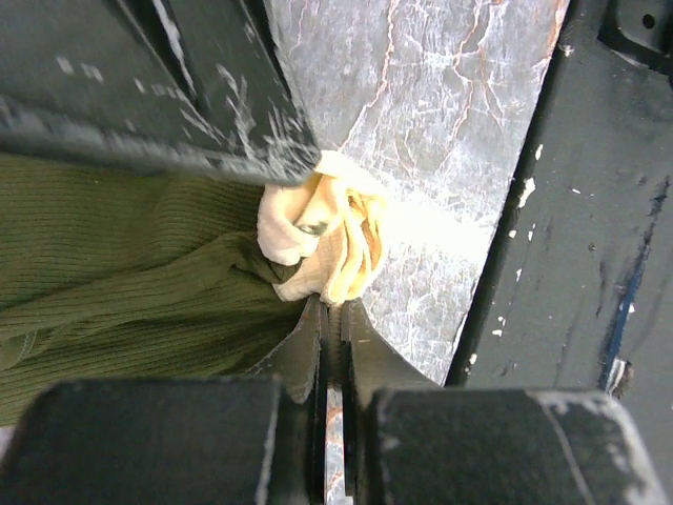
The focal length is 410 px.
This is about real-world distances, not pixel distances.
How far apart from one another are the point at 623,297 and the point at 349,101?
0.14 meters

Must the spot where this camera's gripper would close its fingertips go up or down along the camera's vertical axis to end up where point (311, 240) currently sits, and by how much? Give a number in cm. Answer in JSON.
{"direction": "up", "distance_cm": 2.3}

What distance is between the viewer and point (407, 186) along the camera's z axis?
163mm

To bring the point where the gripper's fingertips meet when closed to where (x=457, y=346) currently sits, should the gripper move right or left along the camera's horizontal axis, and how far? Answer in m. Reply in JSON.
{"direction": "right", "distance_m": 0.049}

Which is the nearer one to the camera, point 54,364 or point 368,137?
point 54,364

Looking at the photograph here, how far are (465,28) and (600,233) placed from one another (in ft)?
0.34

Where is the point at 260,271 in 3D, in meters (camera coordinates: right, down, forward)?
(-0.027, 0.006, 0.136)

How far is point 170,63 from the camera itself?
0.07m

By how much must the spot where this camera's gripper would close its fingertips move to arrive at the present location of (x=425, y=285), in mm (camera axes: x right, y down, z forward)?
(35, -6, 15)

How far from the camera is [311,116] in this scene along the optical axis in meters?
0.16

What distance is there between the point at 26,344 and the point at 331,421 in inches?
3.96

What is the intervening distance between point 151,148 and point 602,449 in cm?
6.6

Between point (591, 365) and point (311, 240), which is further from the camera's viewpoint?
point (591, 365)

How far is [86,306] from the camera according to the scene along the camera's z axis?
0.415 ft

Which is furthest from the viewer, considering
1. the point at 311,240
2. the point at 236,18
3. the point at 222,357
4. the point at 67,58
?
the point at 222,357

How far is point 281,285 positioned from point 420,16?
12.1 centimetres

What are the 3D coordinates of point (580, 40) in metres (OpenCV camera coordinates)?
(0.102, -0.091, 0.174)

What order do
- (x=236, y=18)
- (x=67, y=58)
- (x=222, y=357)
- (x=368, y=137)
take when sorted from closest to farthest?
(x=67, y=58), (x=236, y=18), (x=222, y=357), (x=368, y=137)

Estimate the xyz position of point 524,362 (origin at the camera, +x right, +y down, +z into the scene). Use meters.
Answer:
(0.075, 0.045, 0.169)

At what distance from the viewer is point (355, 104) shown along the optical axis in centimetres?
16.0

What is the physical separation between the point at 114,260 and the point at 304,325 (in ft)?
0.23

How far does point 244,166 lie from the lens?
0.259 ft

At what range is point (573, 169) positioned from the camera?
0.567 feet

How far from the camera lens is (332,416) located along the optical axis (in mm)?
109

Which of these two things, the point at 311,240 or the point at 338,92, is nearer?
the point at 311,240

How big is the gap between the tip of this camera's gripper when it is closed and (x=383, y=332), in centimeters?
2.4

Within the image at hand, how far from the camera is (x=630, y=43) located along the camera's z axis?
16.9 cm
